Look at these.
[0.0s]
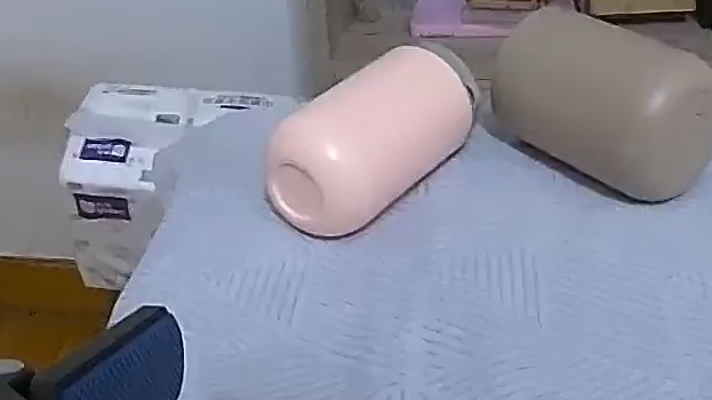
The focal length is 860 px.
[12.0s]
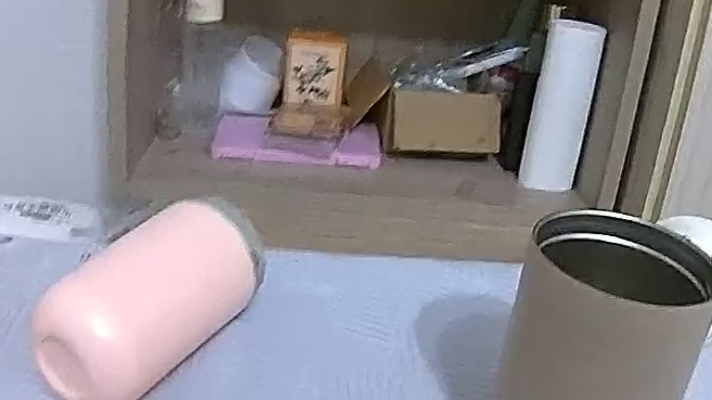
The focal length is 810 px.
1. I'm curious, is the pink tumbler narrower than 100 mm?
yes
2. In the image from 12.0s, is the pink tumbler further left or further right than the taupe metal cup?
left
